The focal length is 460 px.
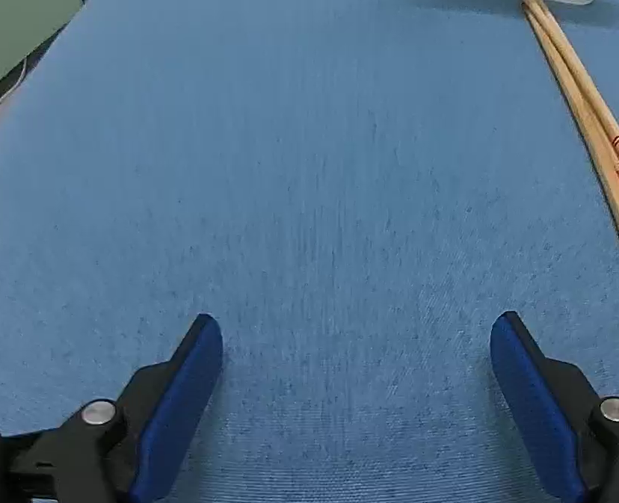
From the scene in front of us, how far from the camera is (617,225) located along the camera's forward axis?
0.477 feet

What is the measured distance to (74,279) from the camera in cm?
15.0

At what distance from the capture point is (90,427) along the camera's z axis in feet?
0.249

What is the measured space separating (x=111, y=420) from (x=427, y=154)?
14.6 cm

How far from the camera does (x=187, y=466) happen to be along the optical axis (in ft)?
0.375

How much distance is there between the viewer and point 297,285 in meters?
0.145

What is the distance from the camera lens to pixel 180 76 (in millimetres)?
215

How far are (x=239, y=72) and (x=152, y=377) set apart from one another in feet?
0.544

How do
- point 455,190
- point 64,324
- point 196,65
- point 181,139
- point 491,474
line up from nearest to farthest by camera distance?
point 491,474 → point 64,324 → point 455,190 → point 181,139 → point 196,65

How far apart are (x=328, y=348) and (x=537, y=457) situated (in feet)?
0.223

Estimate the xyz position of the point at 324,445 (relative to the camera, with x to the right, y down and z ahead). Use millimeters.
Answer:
(3, 53, 116)

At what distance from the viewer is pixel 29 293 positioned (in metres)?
0.148

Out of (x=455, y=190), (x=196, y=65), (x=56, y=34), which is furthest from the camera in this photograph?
(x=56, y=34)

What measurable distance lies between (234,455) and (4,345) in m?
0.092

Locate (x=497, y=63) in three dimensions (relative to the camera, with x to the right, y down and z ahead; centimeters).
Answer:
(9.6, -9.5, 20.7)

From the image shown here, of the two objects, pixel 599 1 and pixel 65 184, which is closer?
pixel 65 184

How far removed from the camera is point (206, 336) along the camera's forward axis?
117mm

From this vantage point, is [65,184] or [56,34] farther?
[56,34]

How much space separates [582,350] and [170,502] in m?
0.129

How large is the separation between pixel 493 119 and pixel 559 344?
0.105 m

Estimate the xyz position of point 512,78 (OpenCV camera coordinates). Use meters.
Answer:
(0.101, -0.085, 0.200)

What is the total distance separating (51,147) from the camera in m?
0.193

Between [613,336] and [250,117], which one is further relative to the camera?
[250,117]
